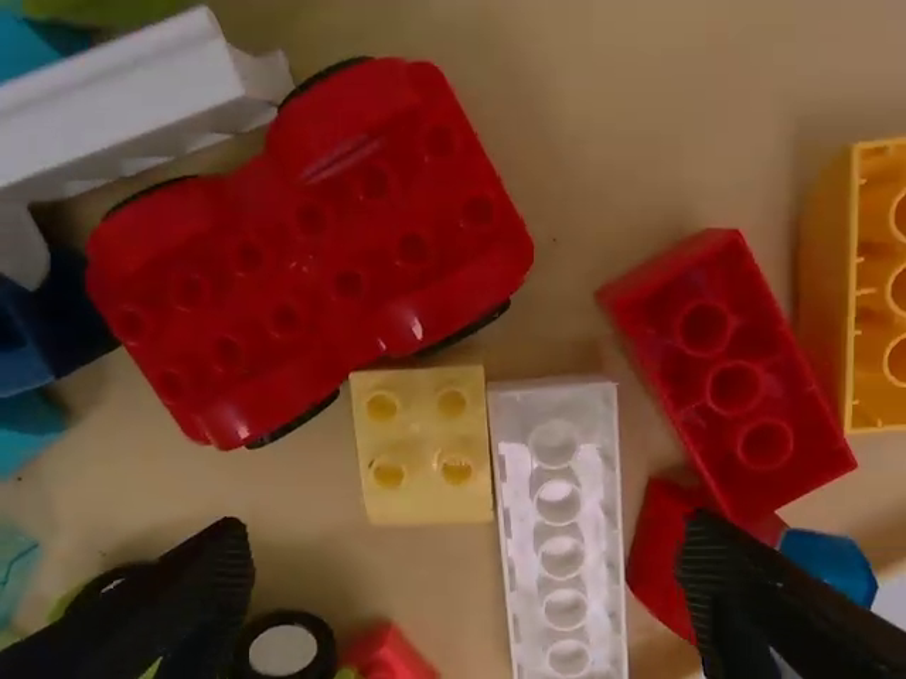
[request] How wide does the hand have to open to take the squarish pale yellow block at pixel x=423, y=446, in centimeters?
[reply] I'd put it at 3.2 cm.
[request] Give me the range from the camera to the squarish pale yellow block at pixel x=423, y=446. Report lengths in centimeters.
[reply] 13.3 cm from the camera.
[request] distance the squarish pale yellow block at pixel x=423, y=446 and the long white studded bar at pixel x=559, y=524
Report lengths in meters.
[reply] 0.041 m or so.
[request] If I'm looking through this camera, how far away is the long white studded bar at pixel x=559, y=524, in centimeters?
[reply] I'd estimate 14.1 cm.
